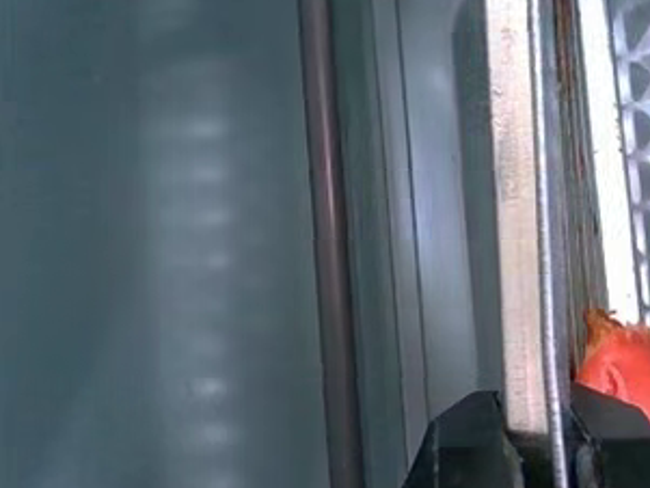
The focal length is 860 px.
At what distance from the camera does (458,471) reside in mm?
71

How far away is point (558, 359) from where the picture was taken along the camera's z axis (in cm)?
7.5

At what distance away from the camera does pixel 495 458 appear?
0.07 meters

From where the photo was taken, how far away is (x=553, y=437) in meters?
0.07

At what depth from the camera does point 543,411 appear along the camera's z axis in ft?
0.25

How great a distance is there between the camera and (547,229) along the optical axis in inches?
2.84

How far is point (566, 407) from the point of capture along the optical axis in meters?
0.08
